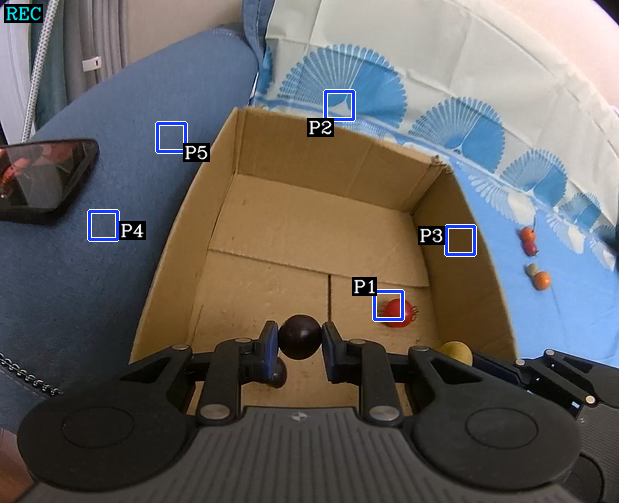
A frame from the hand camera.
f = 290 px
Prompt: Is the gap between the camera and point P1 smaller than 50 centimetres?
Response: Yep.

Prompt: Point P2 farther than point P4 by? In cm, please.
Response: 37.3 centimetres.

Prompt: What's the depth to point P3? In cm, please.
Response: 29.0 centimetres.

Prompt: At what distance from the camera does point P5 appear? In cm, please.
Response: 23.9 centimetres.

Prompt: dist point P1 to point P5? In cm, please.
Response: 27.3 centimetres.

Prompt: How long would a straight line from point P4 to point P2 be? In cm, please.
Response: 52.2 centimetres.

